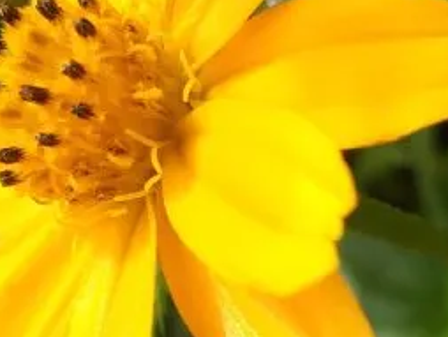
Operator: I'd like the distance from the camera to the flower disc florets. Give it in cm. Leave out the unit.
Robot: 11.4
